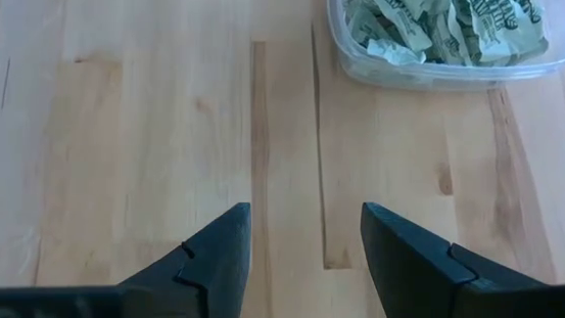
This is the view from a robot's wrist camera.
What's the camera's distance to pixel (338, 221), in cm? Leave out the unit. 21.1
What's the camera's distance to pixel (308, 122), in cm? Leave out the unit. 22.4
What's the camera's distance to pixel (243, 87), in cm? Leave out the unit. 22.8
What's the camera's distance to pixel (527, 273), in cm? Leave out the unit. 20.7
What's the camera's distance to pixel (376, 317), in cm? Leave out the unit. 20.0
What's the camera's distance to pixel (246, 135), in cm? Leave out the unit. 22.1
